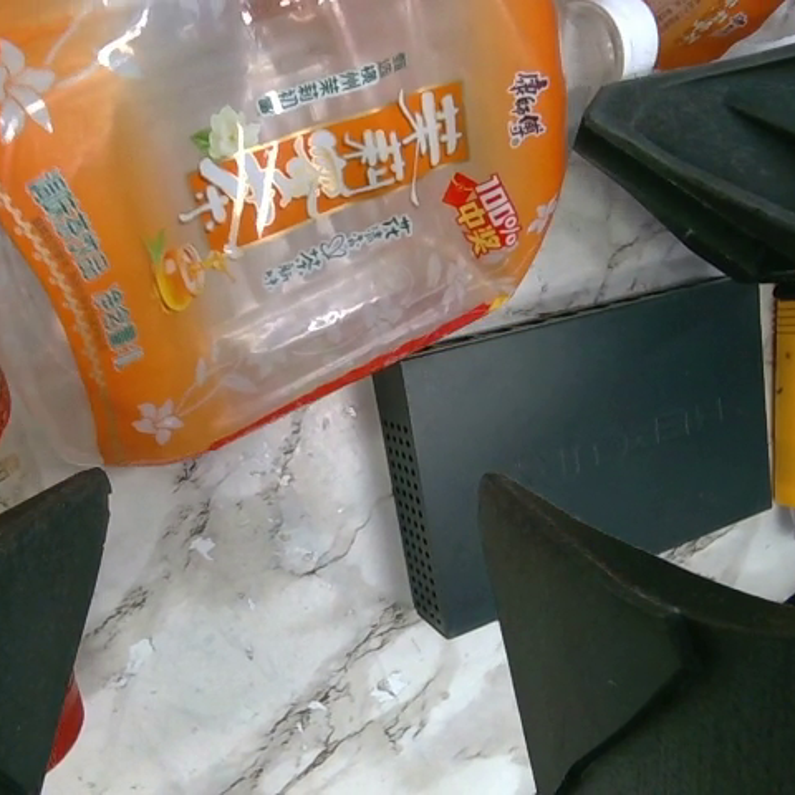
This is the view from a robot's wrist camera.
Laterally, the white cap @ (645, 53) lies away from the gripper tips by 0.10 metres right.
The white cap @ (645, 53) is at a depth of 0.19 metres.
